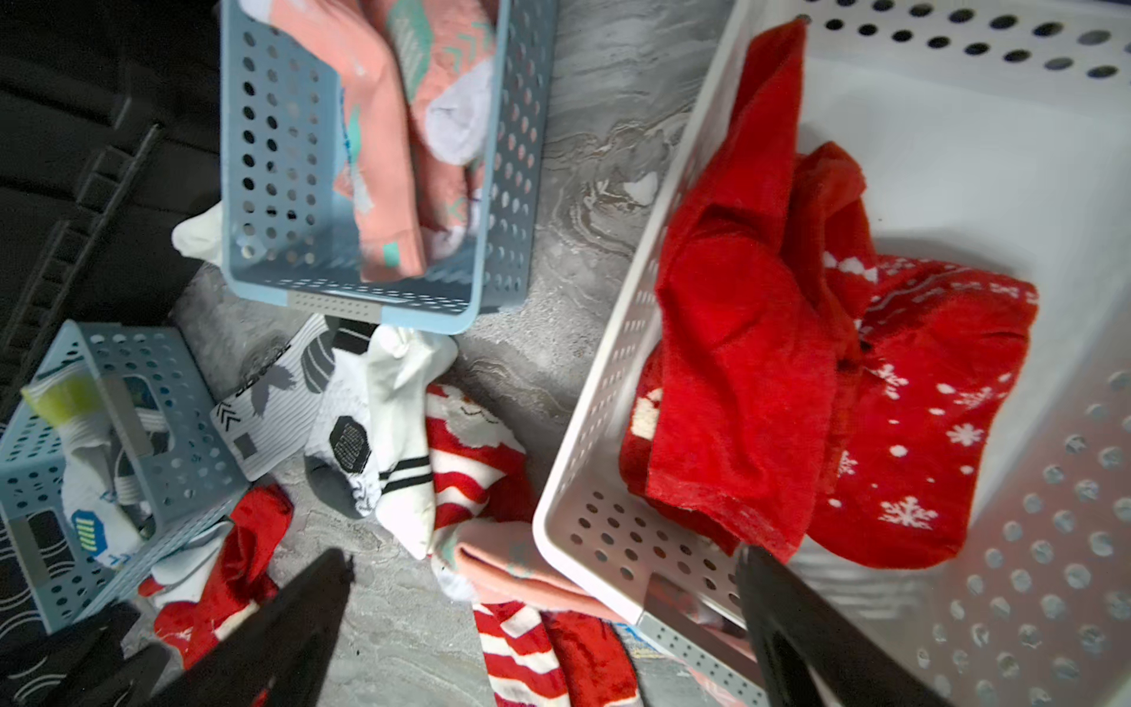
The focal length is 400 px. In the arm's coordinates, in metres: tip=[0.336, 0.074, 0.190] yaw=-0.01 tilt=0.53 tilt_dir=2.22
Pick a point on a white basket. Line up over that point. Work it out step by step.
White basket: pixel (987, 143)
Going straight down, the gripper lands at: (631, 433)
Offset right in the picture: about 0.163 m
Offset up in the picture: about 0.140 m
Picture right, in the arm's axes = (cos(yaw), sin(yaw)) = (cos(-0.01), sin(-0.01)) = (1.000, -0.010)
Picture up, in the arm's axes = (-sin(yaw), cos(yaw)) = (0.010, 1.000)
Move = offset right * picture right + offset up * picture up = 0.163 * (1.000, -0.010) + 0.140 * (0.010, 1.000) = (0.164, 0.138) m
Target = tip + move = (0.336, 0.074) + (0.164, 0.138) = (0.500, 0.212) m
Length of the move = sqrt(0.164^2 + 0.138^2) = 0.214 m
Lined up before moving (within 0.02 m)? 0.214 >= 0.02, so no
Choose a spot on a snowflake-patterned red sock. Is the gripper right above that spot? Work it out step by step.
Snowflake-patterned red sock: pixel (948, 317)
Going straight down, the gripper lands at: (631, 433)
Offset right in the picture: about 0.137 m
Offset up in the picture: about 0.060 m
Picture right, in the arm's axes = (cos(yaw), sin(yaw)) = (cos(-0.01), sin(-0.01)) = (1.000, -0.010)
Picture up, in the arm's axes = (-sin(yaw), cos(yaw)) = (0.010, 1.000)
Move = offset right * picture right + offset up * picture up = 0.137 * (1.000, -0.010) + 0.060 * (0.010, 1.000) = (0.138, 0.059) m
Target = tip + move = (0.336, 0.074) + (0.138, 0.059) = (0.474, 0.133) m
Length of the move = sqrt(0.138^2 + 0.059^2) = 0.150 m
Lined up (within 0.02 m)? 0.150 >= 0.02, so no
